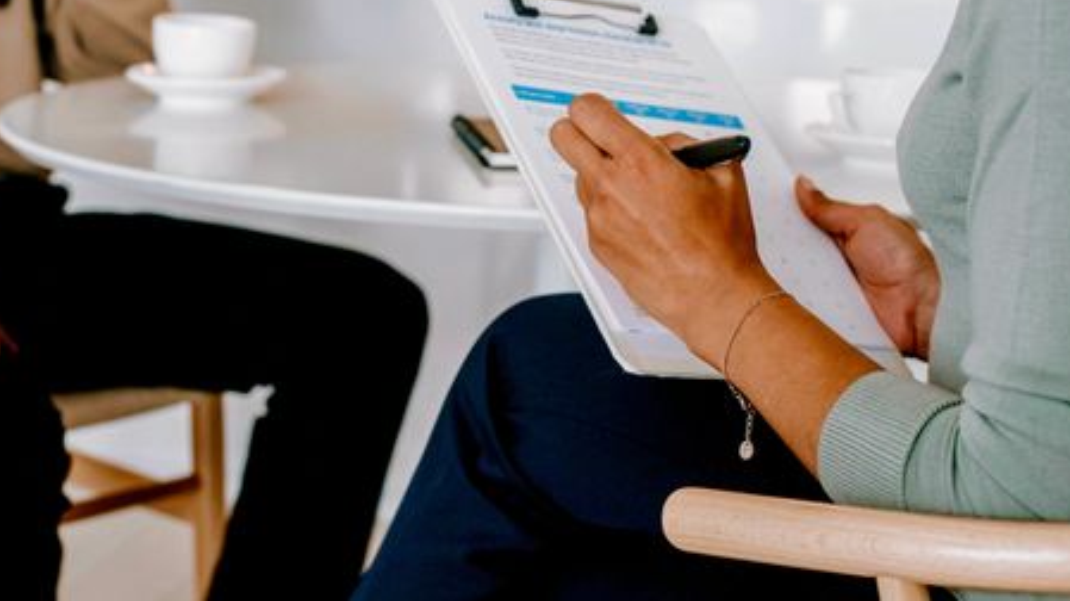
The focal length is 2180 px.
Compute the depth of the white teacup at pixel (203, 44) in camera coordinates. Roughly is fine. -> 1.7 m.
